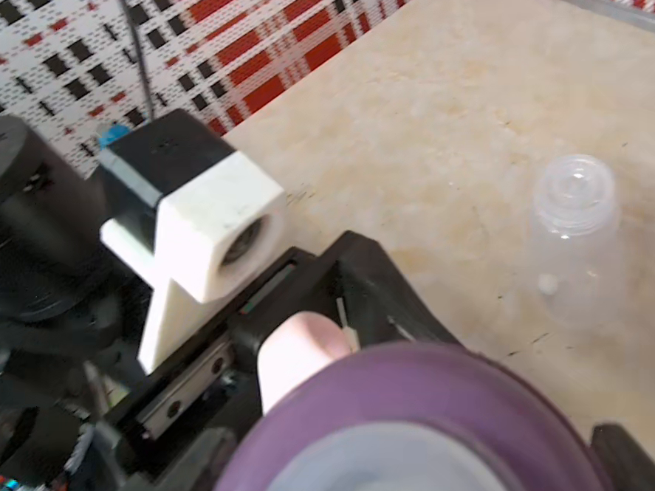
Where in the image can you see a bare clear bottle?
(577, 237)

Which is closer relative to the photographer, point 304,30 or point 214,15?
point 214,15

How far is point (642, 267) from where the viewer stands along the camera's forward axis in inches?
15.72

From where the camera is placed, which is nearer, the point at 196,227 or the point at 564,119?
the point at 196,227

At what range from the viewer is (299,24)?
75.7cm

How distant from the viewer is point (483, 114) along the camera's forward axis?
0.568 meters

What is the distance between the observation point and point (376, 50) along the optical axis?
0.716 m

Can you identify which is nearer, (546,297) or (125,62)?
(546,297)

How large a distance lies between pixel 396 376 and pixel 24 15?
2.207 feet

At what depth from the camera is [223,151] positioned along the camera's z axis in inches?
6.30

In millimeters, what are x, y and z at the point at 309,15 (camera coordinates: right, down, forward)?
(-24, -336, 756)

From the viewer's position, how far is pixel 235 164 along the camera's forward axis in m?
0.158

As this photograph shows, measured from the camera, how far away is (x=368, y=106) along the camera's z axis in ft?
2.128

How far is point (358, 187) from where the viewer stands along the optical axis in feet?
1.881

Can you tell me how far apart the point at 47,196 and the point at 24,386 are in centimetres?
12.0

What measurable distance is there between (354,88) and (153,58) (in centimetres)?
26.8

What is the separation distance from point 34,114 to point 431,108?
484mm

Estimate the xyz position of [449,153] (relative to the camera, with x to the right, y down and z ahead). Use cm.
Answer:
(14.3, -9.9, 55.1)
